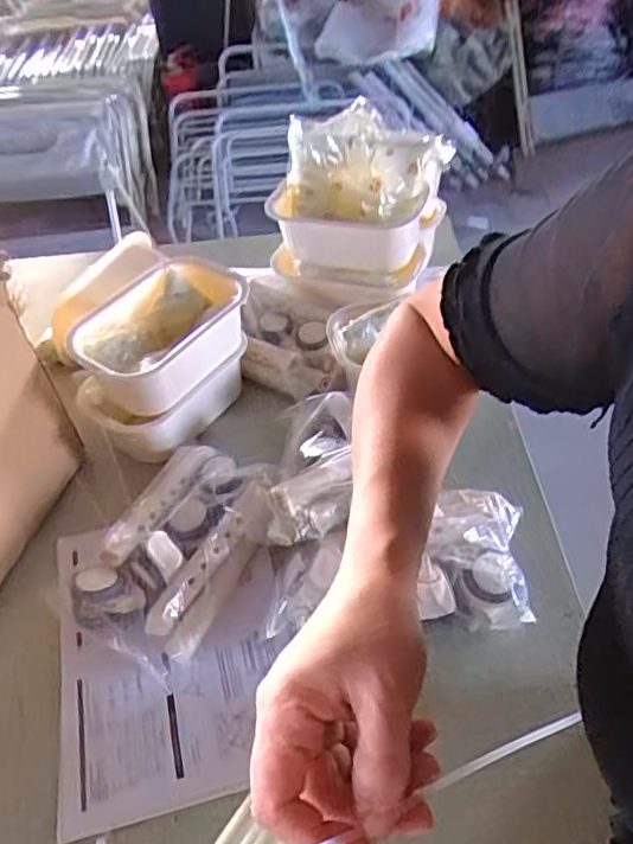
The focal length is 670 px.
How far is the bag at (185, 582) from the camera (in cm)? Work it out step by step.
Edges: (179, 449), (179, 688)
Physical size ≈ 23.5 cm
Size in pixels = 688 - 449 = 239 px
Distance from the camera = focal length * physical size / size in pixels = 670 * 23.5 / 239 = 65.9 cm
